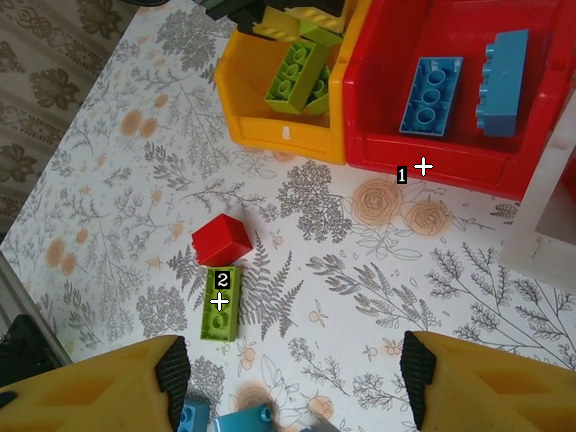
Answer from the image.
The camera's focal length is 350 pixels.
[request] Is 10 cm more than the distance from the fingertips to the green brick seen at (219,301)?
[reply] No.
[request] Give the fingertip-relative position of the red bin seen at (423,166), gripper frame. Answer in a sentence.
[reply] It needs 8.9 cm to the right, 0.2 cm up and 15.6 cm forward.
